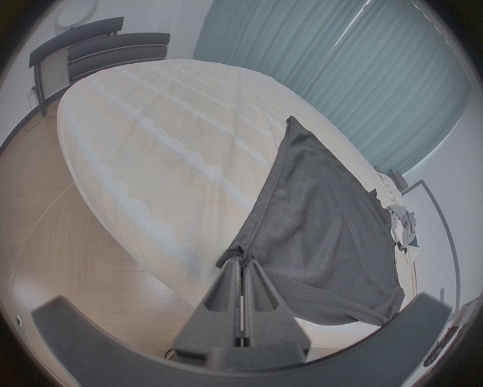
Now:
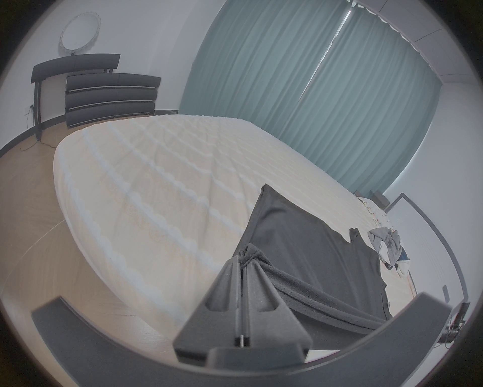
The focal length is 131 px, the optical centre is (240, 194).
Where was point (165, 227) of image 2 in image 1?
[181, 152]
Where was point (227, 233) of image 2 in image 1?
[256, 167]
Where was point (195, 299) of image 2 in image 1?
[217, 241]
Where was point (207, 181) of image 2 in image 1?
[231, 114]
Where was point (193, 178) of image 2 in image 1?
[215, 109]
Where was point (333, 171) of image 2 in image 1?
[355, 141]
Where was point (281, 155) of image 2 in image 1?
[305, 110]
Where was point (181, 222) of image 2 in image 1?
[201, 147]
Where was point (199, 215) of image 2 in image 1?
[224, 143]
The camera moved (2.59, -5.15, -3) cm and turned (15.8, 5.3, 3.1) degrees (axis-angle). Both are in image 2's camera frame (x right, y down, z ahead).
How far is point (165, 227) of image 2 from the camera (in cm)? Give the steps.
In image 1: (181, 152)
Lens distortion: too large to triangulate
Depth ≈ 16.2 cm
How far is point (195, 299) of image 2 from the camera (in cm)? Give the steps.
In image 1: (217, 241)
Lens distortion: too large to triangulate
Depth ≈ 11.9 cm
